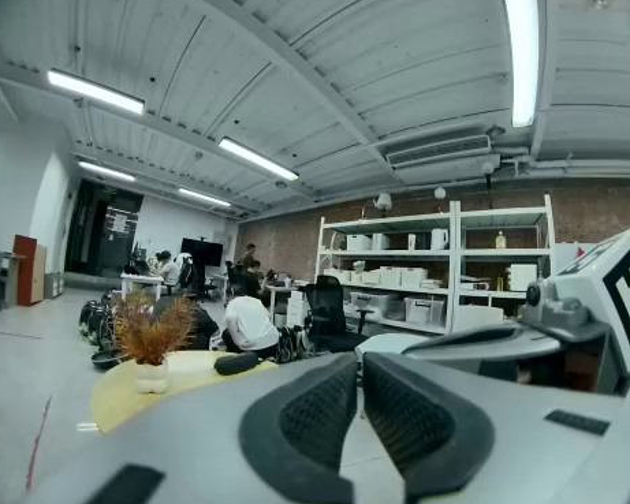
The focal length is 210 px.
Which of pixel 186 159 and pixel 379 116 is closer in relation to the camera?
pixel 379 116

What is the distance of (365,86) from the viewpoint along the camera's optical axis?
163.0 centimetres

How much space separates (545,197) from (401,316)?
2.054 metres

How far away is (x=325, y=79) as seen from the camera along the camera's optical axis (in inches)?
64.59

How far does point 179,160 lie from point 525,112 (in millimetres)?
5035

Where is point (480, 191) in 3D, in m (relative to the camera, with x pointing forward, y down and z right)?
(2.116, -0.822, 2.154)

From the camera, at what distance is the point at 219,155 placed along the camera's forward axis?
2.981m

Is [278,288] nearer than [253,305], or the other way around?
[253,305]

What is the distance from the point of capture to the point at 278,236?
515.4 centimetres

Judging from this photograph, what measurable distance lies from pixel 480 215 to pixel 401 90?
1.499 meters

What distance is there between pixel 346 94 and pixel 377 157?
934mm

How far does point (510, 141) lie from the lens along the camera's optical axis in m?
1.600

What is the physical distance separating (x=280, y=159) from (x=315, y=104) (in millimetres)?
1377

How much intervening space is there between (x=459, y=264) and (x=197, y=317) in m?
2.515

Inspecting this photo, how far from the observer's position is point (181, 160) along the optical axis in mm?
3536

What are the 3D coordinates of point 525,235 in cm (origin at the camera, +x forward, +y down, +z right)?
(166.5, -20.2, 247.0)

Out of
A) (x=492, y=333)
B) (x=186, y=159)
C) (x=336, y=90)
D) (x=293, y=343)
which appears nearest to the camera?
(x=492, y=333)

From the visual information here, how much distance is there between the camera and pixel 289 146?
2.897 m

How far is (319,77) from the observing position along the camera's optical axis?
1558 mm

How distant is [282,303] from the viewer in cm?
410.3

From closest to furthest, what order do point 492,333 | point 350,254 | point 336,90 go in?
point 492,333
point 336,90
point 350,254

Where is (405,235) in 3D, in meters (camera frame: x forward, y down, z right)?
(2.774, -0.242, 1.295)
